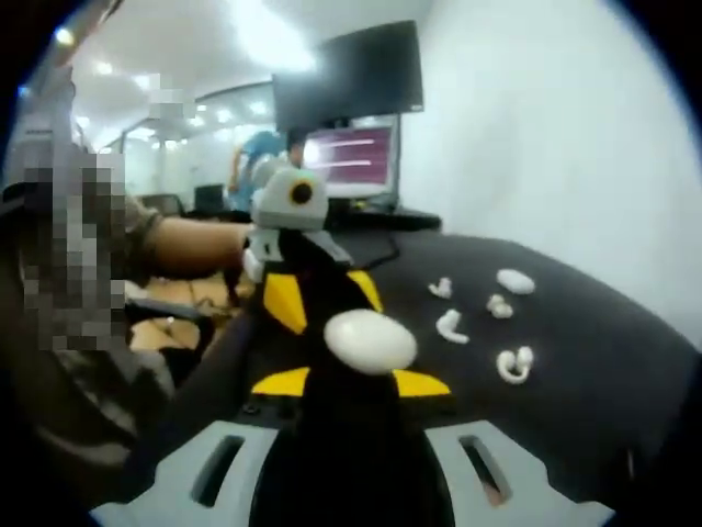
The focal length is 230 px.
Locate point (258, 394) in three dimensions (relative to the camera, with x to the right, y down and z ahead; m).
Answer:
(-0.037, 0.051, 0.075)

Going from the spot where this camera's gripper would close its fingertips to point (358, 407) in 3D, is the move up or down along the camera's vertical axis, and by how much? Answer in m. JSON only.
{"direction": "down", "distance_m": 0.022}

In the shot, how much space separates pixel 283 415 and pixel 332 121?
0.858 metres

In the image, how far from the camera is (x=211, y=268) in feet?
0.956

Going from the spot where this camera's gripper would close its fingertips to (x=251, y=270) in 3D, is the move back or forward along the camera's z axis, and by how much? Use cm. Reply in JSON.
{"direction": "forward", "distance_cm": 5.9}

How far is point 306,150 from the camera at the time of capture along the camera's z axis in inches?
33.24

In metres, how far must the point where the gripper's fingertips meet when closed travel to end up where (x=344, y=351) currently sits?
0.016

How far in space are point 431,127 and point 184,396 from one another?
174.2 centimetres

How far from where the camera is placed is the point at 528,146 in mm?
525

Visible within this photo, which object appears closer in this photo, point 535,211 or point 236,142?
point 535,211

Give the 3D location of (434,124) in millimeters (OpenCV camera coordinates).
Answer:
(555, -939, 1282)

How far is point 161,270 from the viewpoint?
28.0 centimetres

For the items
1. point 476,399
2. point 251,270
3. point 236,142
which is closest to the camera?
point 476,399

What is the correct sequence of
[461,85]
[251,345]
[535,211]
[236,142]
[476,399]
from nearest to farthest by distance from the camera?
[476,399], [251,345], [535,211], [461,85], [236,142]

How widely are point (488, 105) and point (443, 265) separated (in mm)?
850

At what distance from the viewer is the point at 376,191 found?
648mm

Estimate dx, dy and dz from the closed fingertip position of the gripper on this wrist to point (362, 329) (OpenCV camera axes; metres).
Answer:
(-0.005, -0.016, 0.009)

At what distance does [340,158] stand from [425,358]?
0.776 m

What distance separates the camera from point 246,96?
2173 millimetres

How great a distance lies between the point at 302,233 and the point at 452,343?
18.4 cm

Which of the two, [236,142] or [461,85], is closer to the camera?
[461,85]

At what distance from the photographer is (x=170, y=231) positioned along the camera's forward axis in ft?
0.892

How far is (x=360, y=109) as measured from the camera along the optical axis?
2.071 feet

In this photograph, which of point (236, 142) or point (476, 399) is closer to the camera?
point (476, 399)

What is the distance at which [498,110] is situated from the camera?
62.9 cm

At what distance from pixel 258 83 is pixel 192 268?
3.115m

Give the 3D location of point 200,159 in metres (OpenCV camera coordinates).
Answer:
(-2.013, -1.397, 2.377)
